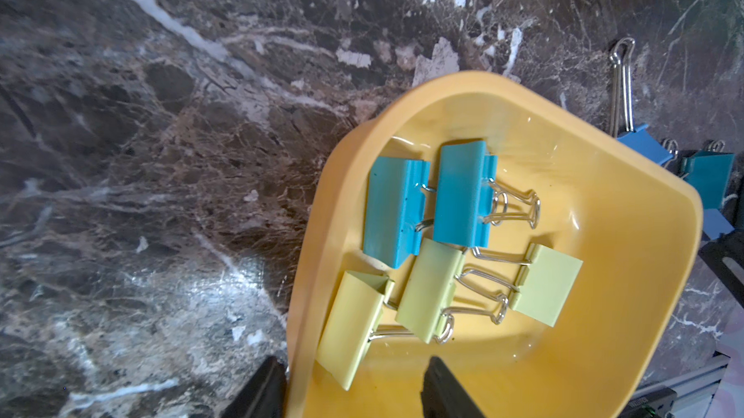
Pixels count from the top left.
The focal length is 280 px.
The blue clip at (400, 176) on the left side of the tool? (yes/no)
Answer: No.
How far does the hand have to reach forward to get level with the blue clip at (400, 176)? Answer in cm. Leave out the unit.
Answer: 6.6
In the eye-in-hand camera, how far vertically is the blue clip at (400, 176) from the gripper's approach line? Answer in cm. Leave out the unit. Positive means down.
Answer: -4.1
